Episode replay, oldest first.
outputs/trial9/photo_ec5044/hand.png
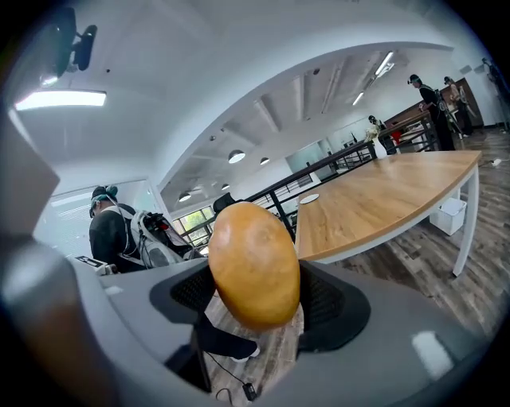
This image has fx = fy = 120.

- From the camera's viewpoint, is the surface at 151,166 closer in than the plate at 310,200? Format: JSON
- {"answer": false}
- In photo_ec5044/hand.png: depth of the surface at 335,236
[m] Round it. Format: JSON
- {"answer_m": 0.35}
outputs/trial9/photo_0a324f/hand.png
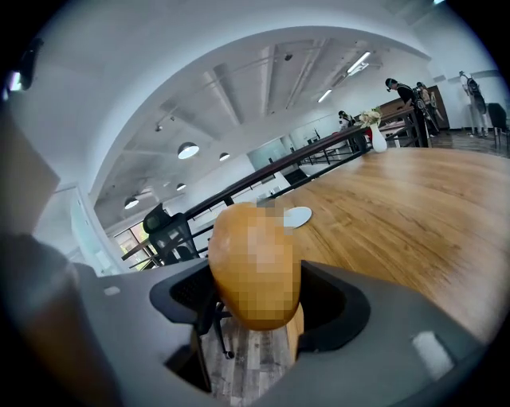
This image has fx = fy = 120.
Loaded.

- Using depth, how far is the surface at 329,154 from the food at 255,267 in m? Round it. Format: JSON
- {"answer_m": 4.38}
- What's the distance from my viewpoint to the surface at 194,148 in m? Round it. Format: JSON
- {"answer_m": 2.46}
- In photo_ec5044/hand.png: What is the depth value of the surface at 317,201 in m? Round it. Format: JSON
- {"answer_m": 0.78}
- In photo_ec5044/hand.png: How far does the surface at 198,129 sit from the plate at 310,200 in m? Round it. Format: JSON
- {"answer_m": 1.77}
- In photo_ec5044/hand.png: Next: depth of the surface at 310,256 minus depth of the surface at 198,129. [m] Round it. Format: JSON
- {"answer_m": -1.19}
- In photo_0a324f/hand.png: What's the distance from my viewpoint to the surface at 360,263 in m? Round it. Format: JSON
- {"answer_m": 0.19}
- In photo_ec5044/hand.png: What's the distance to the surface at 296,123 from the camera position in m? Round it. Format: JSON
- {"answer_m": 5.47}
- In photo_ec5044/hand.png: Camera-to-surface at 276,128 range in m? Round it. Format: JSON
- {"answer_m": 5.49}
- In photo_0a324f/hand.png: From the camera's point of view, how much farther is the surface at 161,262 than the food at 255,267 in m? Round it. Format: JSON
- {"answer_m": 1.15}
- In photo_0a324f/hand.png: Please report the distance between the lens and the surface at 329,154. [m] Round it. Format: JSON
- {"answer_m": 3.41}
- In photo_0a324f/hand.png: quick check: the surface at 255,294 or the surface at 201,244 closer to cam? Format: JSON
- {"answer": "surface at 255,294"}
